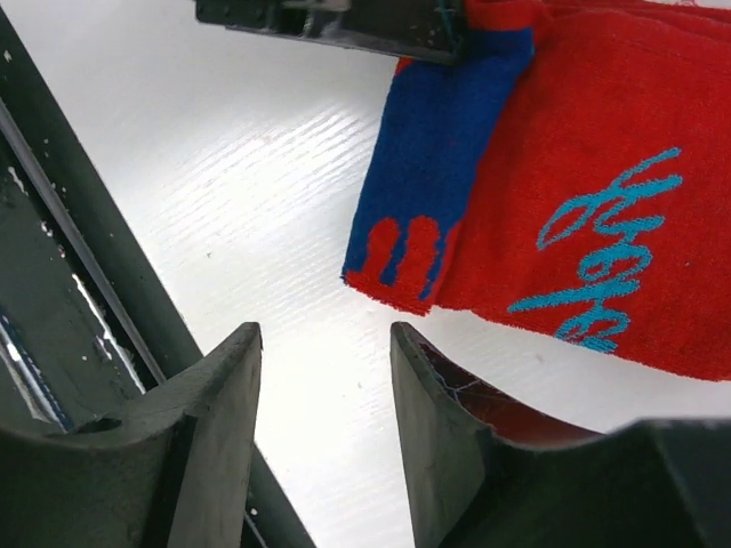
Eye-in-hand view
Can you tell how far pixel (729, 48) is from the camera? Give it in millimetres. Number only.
186
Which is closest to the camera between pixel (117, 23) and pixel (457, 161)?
pixel (457, 161)
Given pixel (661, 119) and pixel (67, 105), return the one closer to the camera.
pixel (661, 119)
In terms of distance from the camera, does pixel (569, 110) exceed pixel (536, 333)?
no
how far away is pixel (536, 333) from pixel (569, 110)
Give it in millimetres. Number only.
96
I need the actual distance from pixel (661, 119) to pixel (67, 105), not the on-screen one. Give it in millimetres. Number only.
275
